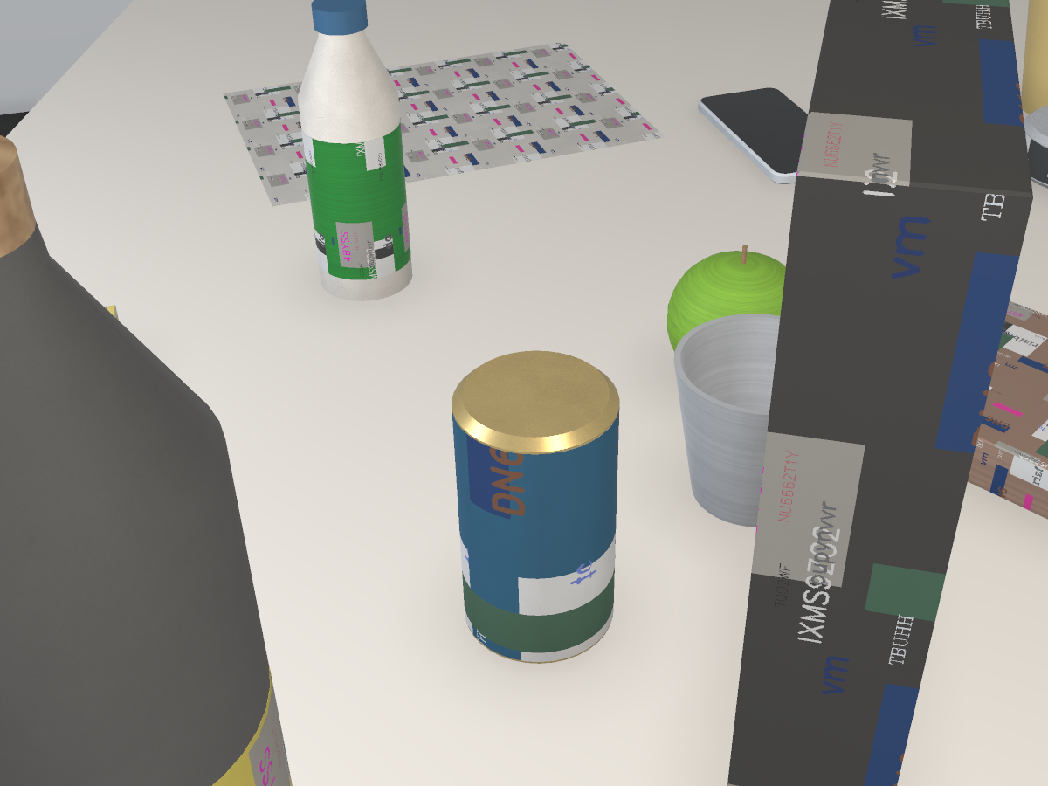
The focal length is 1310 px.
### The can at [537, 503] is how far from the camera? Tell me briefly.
Estimated at 50.4 cm.

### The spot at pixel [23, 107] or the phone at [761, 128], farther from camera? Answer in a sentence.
I'd go with the spot at pixel [23, 107].

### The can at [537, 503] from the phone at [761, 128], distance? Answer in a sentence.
I get 55.4 cm.

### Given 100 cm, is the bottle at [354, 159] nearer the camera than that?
yes

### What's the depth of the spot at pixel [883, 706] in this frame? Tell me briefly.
38.0 cm from the camera.

